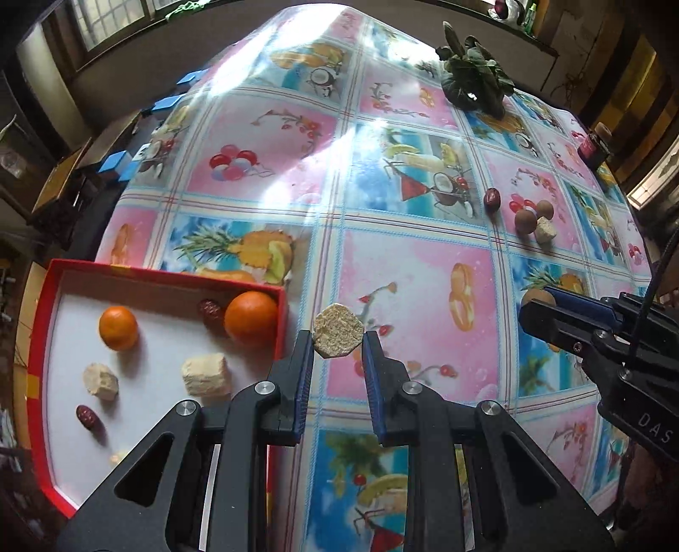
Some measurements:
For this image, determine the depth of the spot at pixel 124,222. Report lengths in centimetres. Close to 18.6 centimetres.
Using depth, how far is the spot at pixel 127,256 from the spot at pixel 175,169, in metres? Close to 0.093 metres.
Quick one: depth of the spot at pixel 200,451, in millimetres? The depth is 57 millimetres.
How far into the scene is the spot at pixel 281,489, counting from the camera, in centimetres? 12.9 centimetres.
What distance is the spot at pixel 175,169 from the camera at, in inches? Maybe 7.9 inches.
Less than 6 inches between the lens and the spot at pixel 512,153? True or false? False.
